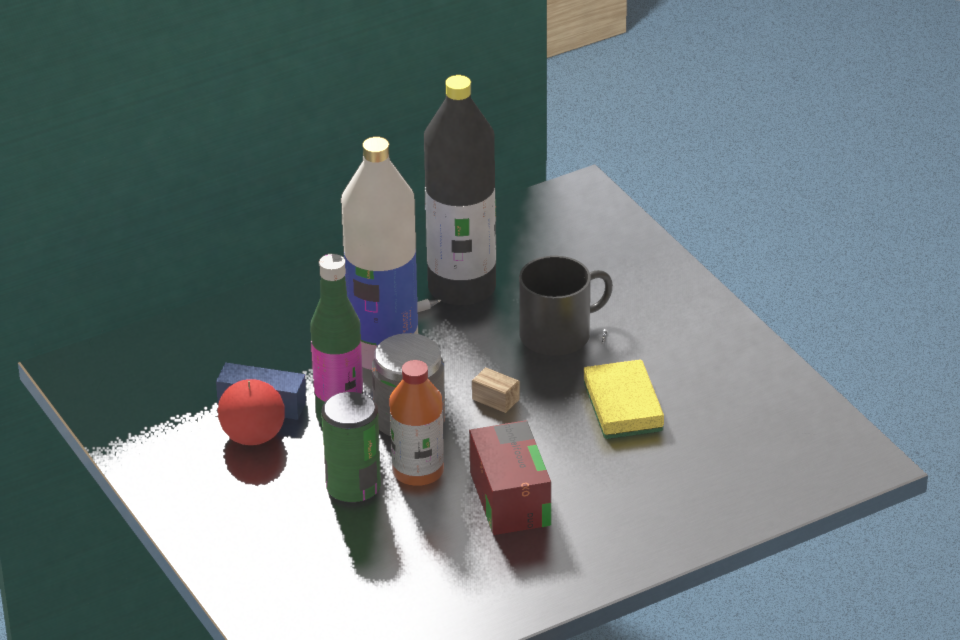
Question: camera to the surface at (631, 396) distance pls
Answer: 3.90m

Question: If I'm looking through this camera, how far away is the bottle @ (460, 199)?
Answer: 3.99m

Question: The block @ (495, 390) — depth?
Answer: 3.90m

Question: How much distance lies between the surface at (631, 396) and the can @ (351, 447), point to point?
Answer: 0.38m

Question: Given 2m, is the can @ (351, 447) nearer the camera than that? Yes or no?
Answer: no

